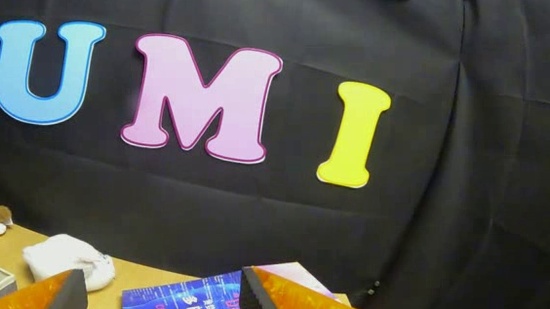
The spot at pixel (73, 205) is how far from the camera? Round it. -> approx. 72 cm
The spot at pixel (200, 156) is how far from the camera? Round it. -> approx. 76 cm
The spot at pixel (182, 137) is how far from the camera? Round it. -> approx. 74 cm
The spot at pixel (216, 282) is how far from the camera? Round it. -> approx. 58 cm
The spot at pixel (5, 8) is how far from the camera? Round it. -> approx. 56 cm
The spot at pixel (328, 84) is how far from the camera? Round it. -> approx. 79 cm
